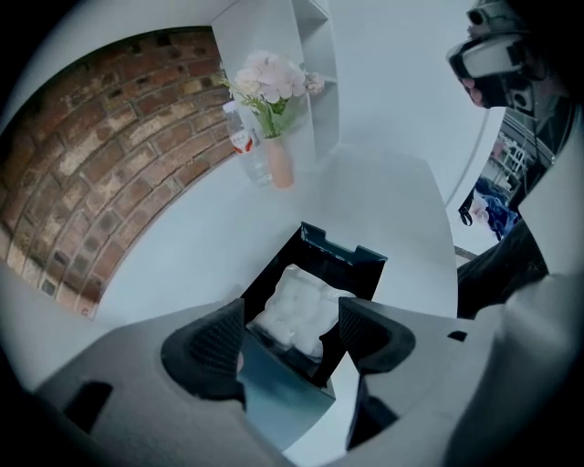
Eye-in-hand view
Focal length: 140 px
1. Where in the image can you see the white worktop?
x=173, y=245
2. Locate the small black open-topped cardboard box with one point.
x=343, y=257
3. Which one's further back, point x=337, y=227 or point x=248, y=202?
point x=248, y=202
4. Say which is more distant from the camera: point x=307, y=239 or point x=214, y=218.
point x=214, y=218
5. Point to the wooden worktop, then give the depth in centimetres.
no wooden worktop in this image
